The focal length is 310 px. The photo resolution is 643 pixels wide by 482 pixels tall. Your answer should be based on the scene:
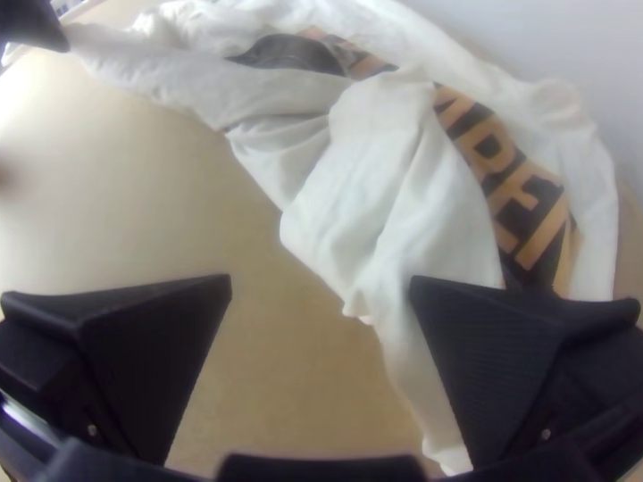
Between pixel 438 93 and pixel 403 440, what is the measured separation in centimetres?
28.1

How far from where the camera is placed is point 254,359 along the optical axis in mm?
178

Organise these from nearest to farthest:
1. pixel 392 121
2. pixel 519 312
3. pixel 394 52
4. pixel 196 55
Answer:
pixel 519 312 → pixel 392 121 → pixel 196 55 → pixel 394 52

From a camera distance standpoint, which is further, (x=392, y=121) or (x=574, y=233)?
(x=574, y=233)

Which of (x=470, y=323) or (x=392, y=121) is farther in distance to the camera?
(x=392, y=121)

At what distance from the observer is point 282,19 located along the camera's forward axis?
298mm

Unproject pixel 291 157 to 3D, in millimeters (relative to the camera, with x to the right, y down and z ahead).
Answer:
(-20, -55, 197)

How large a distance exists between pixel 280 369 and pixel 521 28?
2.110 ft

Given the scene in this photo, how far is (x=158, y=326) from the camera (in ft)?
0.221

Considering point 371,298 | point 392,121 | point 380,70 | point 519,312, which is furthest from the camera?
point 380,70

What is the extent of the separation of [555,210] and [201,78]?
12.06 inches

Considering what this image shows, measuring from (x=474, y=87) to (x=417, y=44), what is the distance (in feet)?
0.287

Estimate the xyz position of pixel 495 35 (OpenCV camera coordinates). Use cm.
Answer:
(34.5, -39.1, 42.7)

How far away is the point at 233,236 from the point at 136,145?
130 millimetres

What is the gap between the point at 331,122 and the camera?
0.650ft

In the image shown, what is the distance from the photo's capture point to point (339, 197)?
0.160 m

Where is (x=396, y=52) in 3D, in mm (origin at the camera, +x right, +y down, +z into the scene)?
(84, -208, 288)

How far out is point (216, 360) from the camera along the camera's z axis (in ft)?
0.575

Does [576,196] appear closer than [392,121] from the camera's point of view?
No

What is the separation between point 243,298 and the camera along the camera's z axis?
7.50 inches

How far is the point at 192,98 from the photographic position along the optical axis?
197 mm

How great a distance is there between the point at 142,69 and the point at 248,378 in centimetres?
24.8

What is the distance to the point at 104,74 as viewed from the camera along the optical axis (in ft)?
0.637
